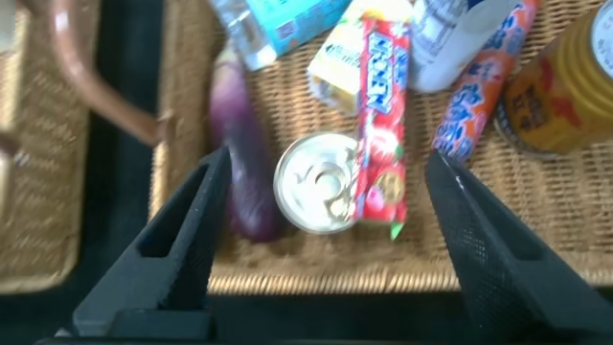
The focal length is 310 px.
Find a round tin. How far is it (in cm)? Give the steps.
Position in the image: (321, 182)
Opposite edges: (315, 133), (315, 233)
Size in the image = 233 - 133 = 100 px
True size ≈ 6.6 cm
Depth = focal length * true size / size in the image = 310 * 6.6 / 100 = 20.5 cm
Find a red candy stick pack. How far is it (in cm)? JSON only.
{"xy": [380, 125], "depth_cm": 18.0}
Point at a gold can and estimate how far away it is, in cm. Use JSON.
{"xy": [565, 86], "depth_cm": 16.5}
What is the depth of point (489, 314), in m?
0.084
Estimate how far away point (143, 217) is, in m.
0.256
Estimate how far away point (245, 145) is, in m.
0.214
